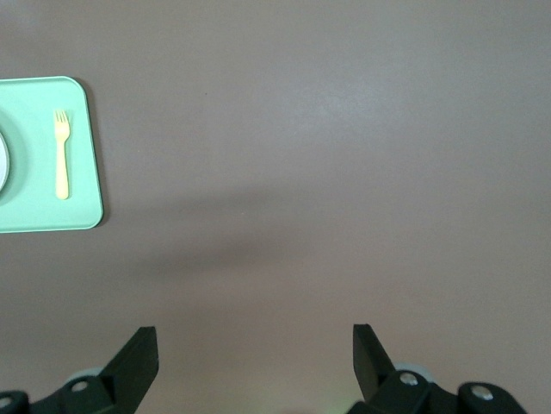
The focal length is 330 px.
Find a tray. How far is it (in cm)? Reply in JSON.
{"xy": [31, 207], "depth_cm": 61.0}
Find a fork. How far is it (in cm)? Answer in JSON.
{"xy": [62, 128], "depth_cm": 57.9}
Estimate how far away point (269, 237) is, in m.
0.612
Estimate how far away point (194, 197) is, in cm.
60.2
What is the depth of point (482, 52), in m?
0.541
